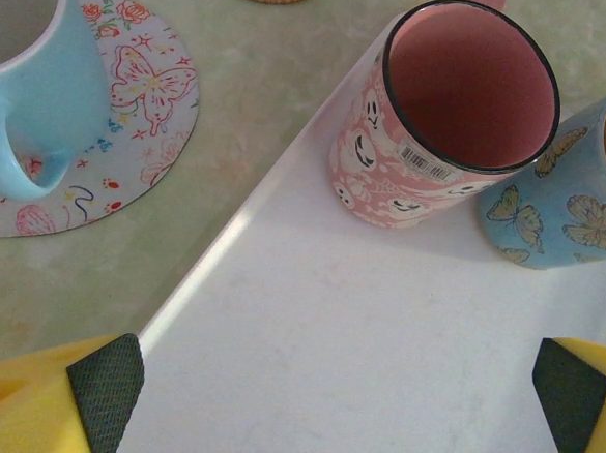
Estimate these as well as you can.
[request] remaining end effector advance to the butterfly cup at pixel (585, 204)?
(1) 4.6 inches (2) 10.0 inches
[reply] 1
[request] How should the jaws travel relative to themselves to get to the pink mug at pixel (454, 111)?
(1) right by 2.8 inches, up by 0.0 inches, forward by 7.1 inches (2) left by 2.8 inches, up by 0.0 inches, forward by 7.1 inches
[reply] 1
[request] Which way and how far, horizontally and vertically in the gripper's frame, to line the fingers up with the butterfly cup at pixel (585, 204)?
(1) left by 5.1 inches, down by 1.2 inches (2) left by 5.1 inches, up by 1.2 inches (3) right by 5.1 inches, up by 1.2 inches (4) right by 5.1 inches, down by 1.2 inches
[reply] 4
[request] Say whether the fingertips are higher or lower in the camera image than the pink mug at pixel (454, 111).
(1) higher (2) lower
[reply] 2
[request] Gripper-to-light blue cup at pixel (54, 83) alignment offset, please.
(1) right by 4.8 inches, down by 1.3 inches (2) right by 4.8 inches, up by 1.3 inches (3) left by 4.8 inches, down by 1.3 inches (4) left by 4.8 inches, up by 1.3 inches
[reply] 4
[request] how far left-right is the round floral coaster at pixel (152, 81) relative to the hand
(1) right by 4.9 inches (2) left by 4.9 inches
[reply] 2
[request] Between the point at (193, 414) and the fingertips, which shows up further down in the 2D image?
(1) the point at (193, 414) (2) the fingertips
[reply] 1
